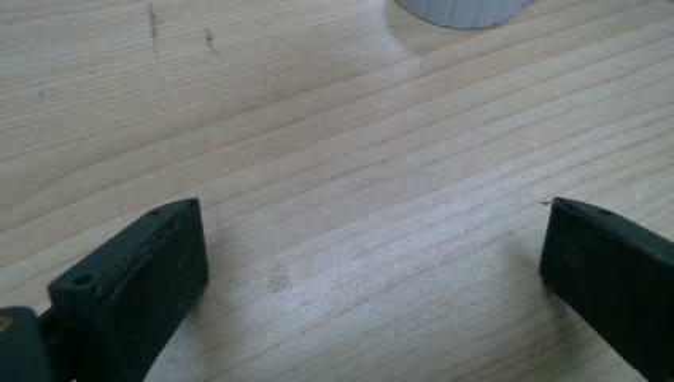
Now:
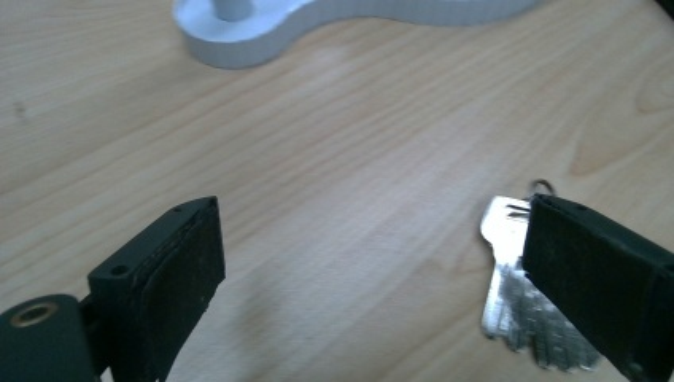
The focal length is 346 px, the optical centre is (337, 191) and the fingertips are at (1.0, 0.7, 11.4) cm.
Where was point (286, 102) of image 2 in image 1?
[520, 78]
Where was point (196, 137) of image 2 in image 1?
[412, 102]
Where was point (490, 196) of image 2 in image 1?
out of view
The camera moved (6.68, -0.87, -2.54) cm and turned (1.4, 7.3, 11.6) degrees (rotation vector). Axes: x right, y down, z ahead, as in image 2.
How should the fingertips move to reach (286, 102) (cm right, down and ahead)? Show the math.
Match in image 1: (520, 78)
Lens distortion: small
Corrected for the turn = (520, 78) rotated by (-1.4, -7.3, -11.6) degrees = (442, 65)
Disparity in x = 442 − 286 = 156 px
Pixels from centre = 442 − 337 = 105 px
Depth = (focal length × move right − pixels from centre × move ahead) / disparity = (346 × 6.68 − 105 × (-2.54)) / 156 = (2311.28 − (-266.7)) / 156 = 2577.98 / 156 = 16.5 cm
Right of the camera = (x − centre x) × depth / focal length = (286 − 337) × 16.5 / 346 = -2.4 cm
Down from the camera = (y − centre y) × depth / focal length = (102 − 191) × 16.5 / 346 = -4.2 cm
Offset = (right, down, depth) − fingertips = (-2.4, -4.2, 16.5) − (1.0, 0.7, 11.4) = (-3.4, -4.9, 5.1) cm
Is that point where the fingertips would close? no
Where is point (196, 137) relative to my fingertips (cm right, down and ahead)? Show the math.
Match in image 1: (412, 102)
Lens distortion: small
Corrected for the turn = (412, 102) rotated by (-1.4, -7.3, -11.6) degrees = (349, 104)
Disparity in x = 349 − 196 = 153 px
Pixels from centre = 349 − 337 = 12 px
Depth = (focal length × move right − pixels from centre × move ahead) / disparity = (346 × 6.68 − 12 × (-2.54)) / 153 = (2311.28 − (-30.48)) / 153 = 2341.76 / 153 = 15.3 cm
Right of the camera = (x − centre x) × depth / focal length = (196 − 337) × 15.3 / 346 = -6.2 cm
Down from the camera = (y − centre y) × depth / focal length = (137 − 191) × 15.3 / 346 = -2.4 cm
Offset = (right, down, depth) − fingertips = (-6.2, -2.4, 15.3) − (1.0, 0.7, 11.4) = (-7.2, -3.1, 3.9) cm
Is that point where the fingertips would close? no
